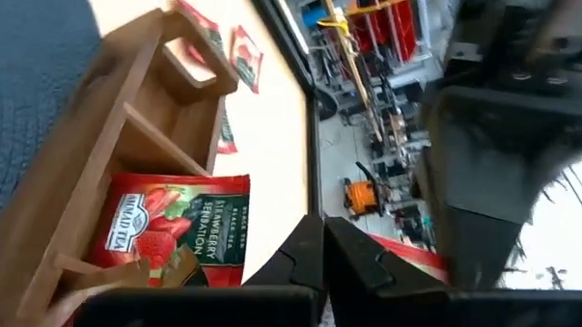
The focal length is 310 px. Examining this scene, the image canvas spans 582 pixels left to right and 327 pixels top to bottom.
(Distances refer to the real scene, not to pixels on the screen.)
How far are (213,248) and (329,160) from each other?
3.478 m

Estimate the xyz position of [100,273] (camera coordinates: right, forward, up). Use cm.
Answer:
(-7.3, 11.7, -4.2)

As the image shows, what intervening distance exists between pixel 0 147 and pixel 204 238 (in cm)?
10.3

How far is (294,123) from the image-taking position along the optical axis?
527 mm

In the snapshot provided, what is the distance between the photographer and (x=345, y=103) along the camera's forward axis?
120.38 inches

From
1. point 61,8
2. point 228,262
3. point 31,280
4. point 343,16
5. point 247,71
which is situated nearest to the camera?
point 31,280

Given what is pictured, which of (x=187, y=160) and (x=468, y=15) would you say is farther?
(x=187, y=160)

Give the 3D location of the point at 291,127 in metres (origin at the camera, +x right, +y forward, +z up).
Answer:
(0.000, 0.509, 0.059)

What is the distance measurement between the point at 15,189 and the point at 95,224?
0.038 m

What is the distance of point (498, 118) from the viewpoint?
11.7 cm

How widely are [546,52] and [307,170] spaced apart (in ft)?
1.404

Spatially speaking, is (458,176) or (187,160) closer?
(458,176)

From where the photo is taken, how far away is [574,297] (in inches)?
1.31

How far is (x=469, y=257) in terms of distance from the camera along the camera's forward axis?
0.383 ft

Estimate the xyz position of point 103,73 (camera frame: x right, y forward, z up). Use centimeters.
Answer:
(-11.1, 18.2, 5.3)

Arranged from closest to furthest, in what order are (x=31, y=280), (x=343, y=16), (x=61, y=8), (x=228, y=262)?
(x=31, y=280) < (x=228, y=262) < (x=61, y=8) < (x=343, y=16)

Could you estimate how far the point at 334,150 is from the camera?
12.683 ft

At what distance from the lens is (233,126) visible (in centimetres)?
34.1

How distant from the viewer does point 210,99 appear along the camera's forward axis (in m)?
0.244

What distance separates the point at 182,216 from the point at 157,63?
0.120 metres

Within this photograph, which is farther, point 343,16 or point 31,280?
point 343,16

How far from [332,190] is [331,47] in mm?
1714

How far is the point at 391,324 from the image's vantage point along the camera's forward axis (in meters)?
0.050
